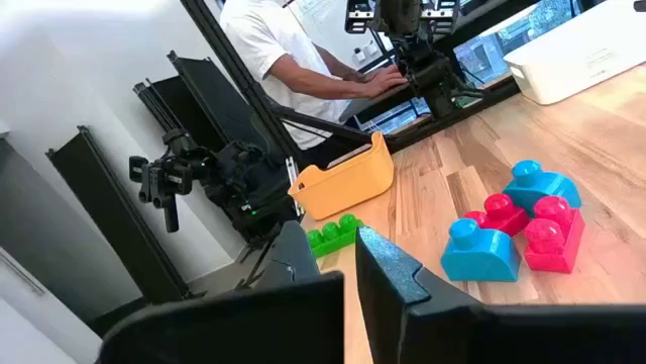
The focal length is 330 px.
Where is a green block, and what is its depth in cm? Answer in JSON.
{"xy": [335, 237], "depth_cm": 50.7}
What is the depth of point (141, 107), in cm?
279.3
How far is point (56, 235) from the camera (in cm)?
279.5
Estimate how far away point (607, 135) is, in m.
0.389
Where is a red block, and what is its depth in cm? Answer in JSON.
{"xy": [506, 217], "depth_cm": 33.1}
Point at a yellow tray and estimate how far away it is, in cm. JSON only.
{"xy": [330, 190], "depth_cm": 61.1}
